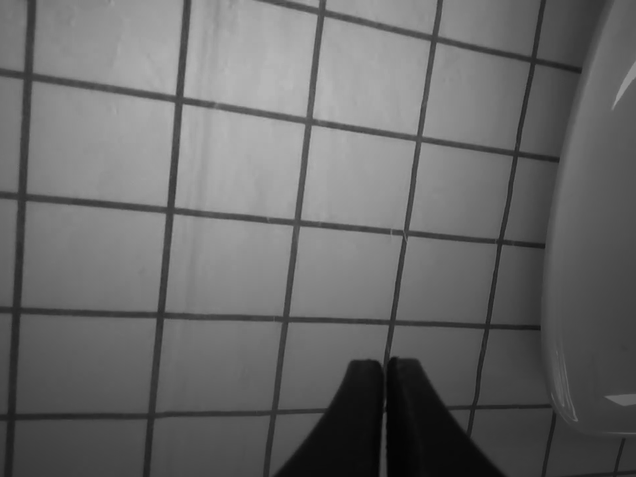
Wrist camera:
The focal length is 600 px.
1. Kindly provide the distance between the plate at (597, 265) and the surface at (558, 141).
6.2 cm
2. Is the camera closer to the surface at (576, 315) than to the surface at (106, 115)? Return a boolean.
False
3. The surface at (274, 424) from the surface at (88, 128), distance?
13.5 cm
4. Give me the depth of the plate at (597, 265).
27.4 cm
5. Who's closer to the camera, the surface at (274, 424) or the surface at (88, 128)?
The surface at (88, 128)
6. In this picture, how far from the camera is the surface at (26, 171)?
21.3 cm
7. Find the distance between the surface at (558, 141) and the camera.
26.5 cm
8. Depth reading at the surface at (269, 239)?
23.8 cm
